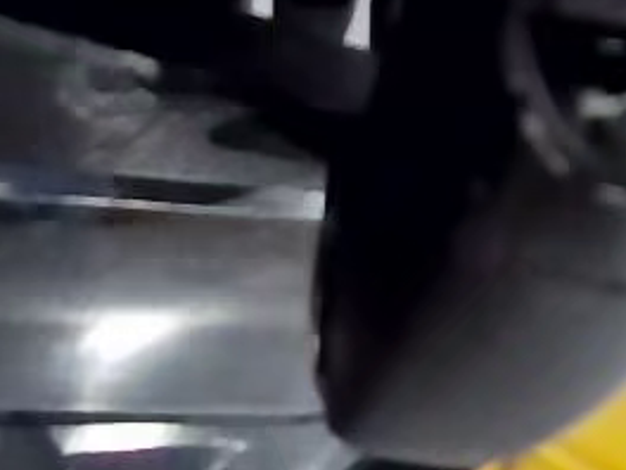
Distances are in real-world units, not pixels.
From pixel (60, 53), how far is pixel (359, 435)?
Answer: 5.3 centimeters
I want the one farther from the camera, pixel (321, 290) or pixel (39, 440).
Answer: pixel (39, 440)
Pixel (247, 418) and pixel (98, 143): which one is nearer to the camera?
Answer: pixel (98, 143)
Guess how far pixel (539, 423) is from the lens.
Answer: 7.2 centimeters
